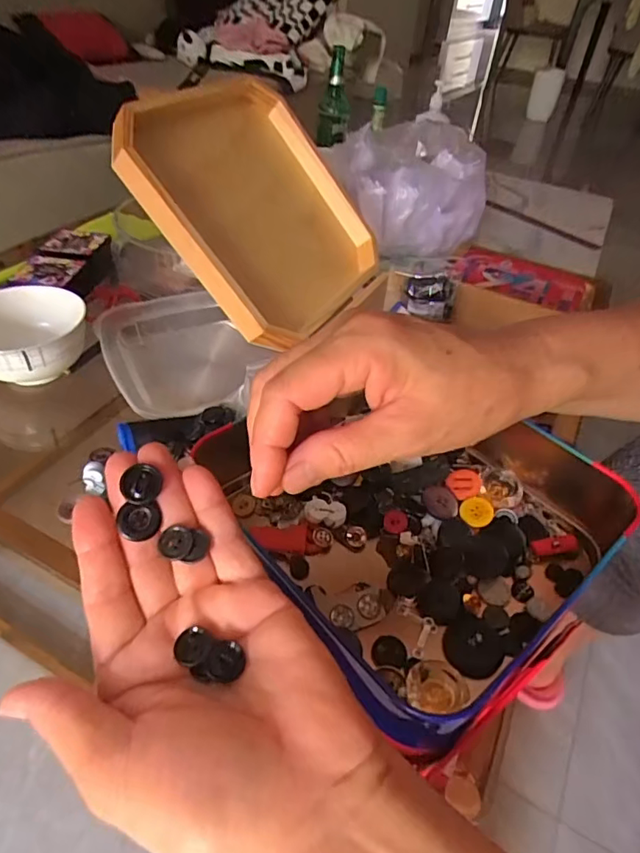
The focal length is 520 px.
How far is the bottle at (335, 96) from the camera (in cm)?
120.4
